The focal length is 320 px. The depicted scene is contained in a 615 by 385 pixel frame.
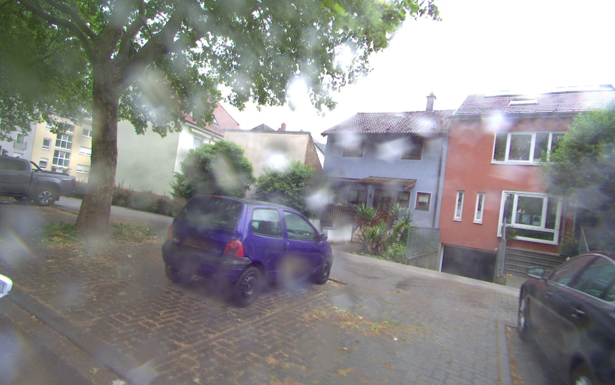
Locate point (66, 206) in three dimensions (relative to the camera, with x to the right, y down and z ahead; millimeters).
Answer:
(-10975, 233, 14299)

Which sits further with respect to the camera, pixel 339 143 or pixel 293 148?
pixel 293 148

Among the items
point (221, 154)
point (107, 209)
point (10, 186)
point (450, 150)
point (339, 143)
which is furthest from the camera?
point (339, 143)

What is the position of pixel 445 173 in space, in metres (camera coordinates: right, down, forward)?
(6.89, -1.34, 15.93)

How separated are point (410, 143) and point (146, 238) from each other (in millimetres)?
16272

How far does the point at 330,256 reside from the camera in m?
6.53

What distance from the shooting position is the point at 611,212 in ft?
28.5

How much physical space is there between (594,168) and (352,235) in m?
9.27

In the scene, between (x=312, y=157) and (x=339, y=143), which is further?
(x=312, y=157)

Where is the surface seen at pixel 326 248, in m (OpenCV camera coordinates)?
(0.35, 0.91, 6.29)

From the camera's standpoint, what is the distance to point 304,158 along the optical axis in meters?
21.0

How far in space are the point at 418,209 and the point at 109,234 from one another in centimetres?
1370

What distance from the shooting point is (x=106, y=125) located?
7597 mm

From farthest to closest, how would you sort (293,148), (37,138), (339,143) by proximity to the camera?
(37,138) → (293,148) → (339,143)

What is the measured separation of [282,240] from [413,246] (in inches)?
282

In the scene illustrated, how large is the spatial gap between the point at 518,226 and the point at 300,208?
10237 mm

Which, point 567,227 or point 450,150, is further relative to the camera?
point 450,150

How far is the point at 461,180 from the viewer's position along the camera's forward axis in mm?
15503

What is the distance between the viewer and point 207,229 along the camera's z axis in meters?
4.41

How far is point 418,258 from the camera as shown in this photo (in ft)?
36.8

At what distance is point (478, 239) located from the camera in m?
14.9

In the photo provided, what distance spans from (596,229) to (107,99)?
15537 mm

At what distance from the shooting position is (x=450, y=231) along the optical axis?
51.0 feet
